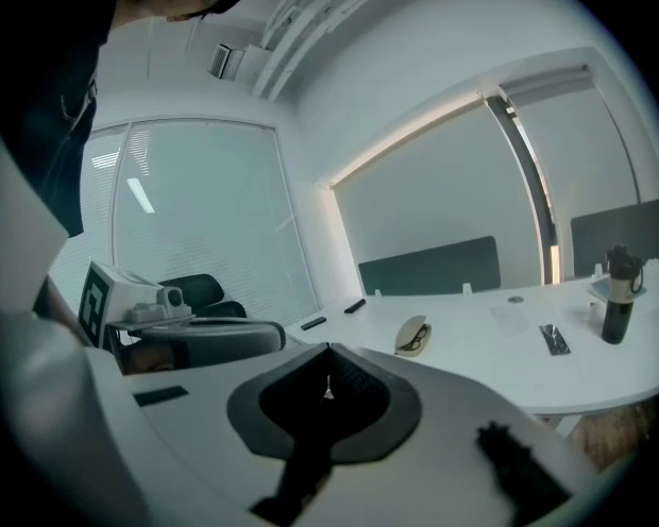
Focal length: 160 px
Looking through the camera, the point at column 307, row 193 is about fifty inches away.
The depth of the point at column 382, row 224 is forty-three inches.
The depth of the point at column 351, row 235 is fifty-two inches.
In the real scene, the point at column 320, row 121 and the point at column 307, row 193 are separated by twenty-seven inches, point to point.
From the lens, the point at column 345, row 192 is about fifty inches away.
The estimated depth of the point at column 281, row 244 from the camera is forty-two inches.
